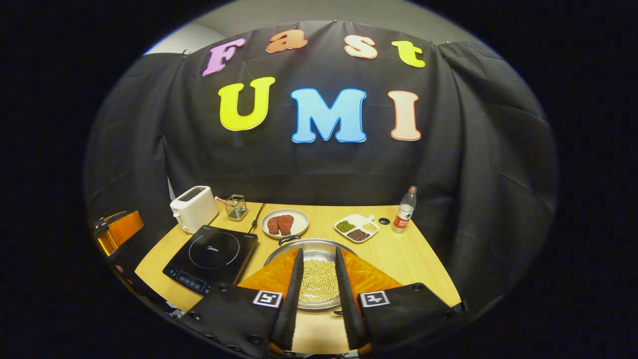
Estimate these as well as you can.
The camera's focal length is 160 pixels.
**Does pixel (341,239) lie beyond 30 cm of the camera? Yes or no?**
yes

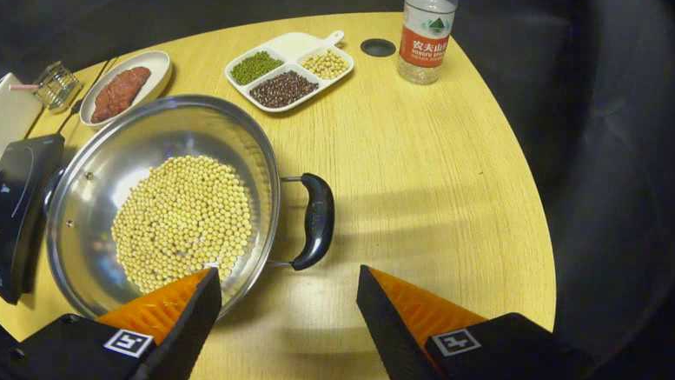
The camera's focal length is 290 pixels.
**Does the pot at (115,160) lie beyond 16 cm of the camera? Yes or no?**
yes

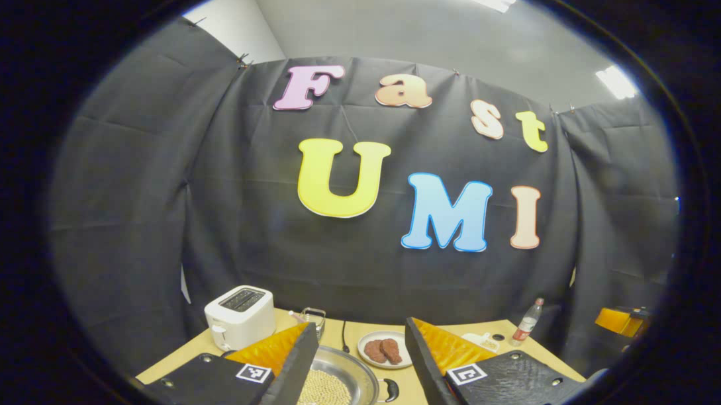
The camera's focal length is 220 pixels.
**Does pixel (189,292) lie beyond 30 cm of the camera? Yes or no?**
yes

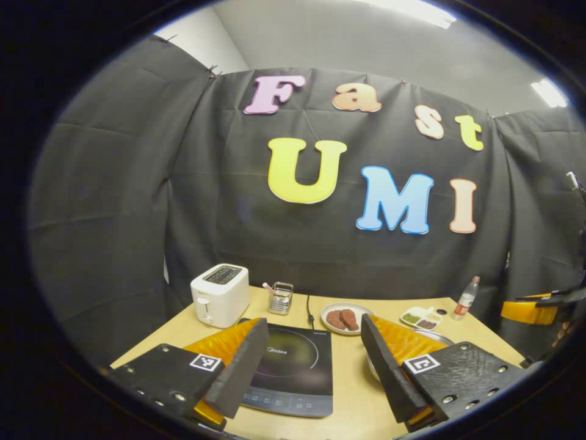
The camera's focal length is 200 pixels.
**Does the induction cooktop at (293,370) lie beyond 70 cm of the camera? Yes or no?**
no

